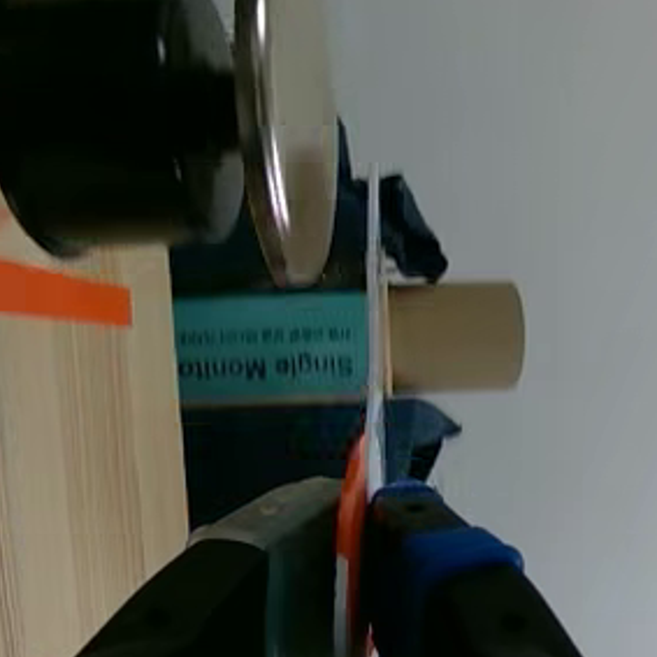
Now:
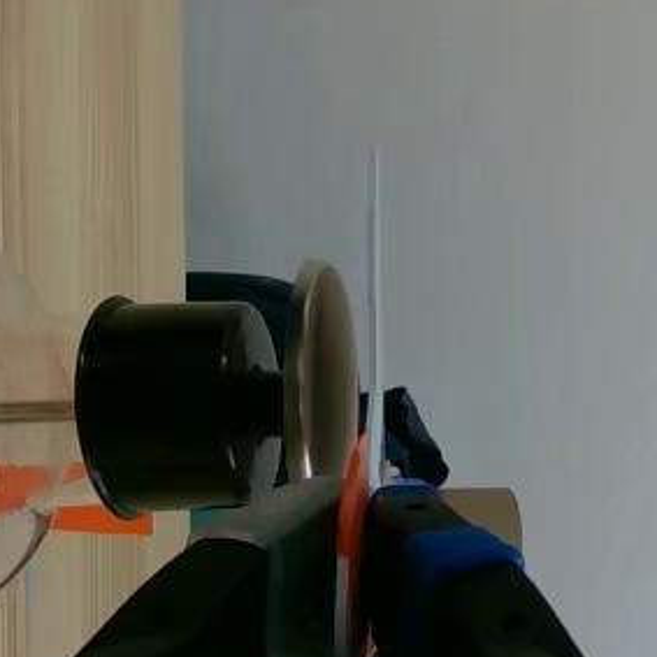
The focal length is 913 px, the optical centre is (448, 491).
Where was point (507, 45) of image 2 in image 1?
out of view
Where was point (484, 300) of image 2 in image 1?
[486, 80]
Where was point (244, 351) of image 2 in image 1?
[188, 35]
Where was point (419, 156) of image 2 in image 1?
out of view
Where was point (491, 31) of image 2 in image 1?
out of view
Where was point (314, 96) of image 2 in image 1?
out of view
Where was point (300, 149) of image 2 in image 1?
out of view
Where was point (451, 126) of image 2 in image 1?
out of view
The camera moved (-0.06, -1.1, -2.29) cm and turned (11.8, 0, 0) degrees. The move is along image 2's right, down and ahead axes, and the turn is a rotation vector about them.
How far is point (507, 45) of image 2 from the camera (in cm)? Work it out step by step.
Same point in image 1: out of view, so can't triangulate
Depth by eye ≈ 92.5 cm
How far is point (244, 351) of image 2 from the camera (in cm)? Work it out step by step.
Same point in image 1: (188, 35)
Lens distortion: small
Corrected for the turn = (188, 35) rotated by (-11.8, 0, 0) degrees = (207, 251)
Parallax in y = 251 − 351 = -100 px
Pixels from centre = 251 − 491 = -240 px
Depth = (focal length × move down − pixels from centre × move ahead) ÷ parallax = (913 × (-1.1) − (-240) × (-2.29)) ÷ (-100) = (-1004.3 − 549.6) ÷ (-100) = -1553.9 ÷ (-100) = 15.5 cm
